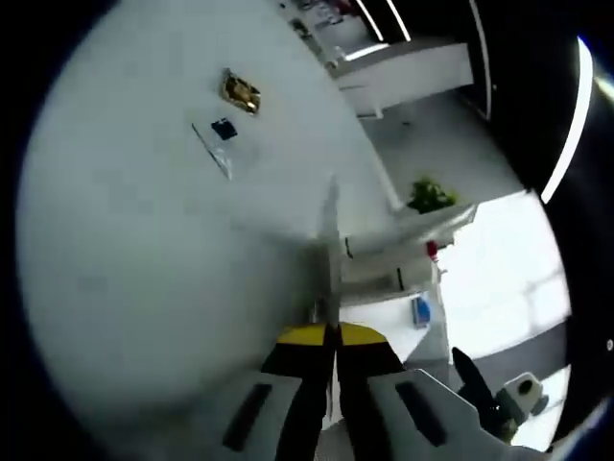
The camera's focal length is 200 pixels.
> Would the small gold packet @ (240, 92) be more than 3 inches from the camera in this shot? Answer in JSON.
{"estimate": true}
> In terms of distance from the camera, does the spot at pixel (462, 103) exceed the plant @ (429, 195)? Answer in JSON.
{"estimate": true}
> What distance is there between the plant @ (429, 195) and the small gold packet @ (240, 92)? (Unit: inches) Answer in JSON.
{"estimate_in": 37.4}
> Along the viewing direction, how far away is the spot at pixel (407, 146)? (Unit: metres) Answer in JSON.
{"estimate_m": 2.667}
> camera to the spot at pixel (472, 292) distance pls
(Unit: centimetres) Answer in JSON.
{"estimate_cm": 176.9}
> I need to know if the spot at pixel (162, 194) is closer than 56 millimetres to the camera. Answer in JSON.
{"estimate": false}
